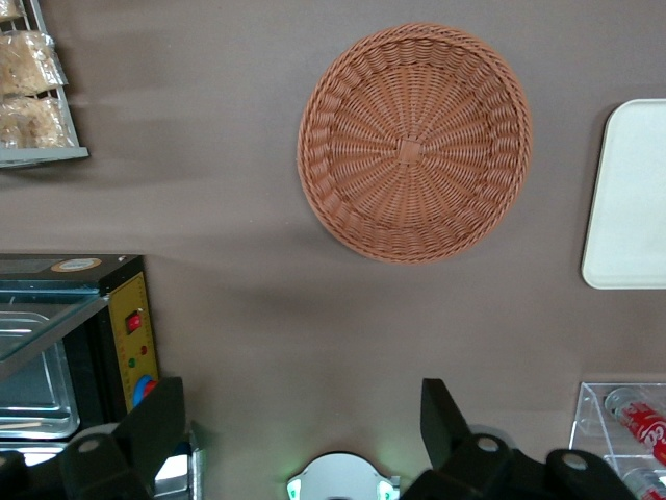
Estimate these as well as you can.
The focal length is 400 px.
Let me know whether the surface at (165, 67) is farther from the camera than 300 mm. Yes.
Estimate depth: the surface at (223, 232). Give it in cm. 60.2 cm.
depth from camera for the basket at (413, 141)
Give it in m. 0.546 m.
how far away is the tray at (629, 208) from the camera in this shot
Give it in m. 0.573 m.
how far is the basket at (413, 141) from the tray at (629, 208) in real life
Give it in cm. 32.7 cm.
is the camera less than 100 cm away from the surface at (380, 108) Yes.
